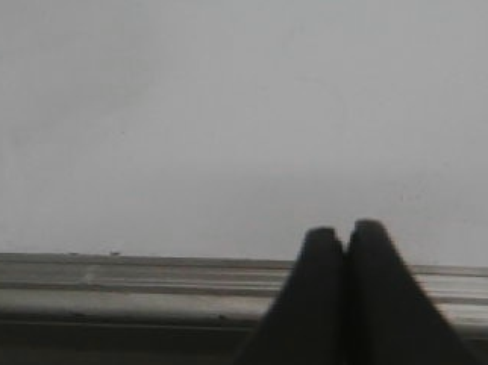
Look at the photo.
1. Is the fingertip distance to the whiteboard seen at (85, 35) shorter than 0.4 m? Return a boolean.
True
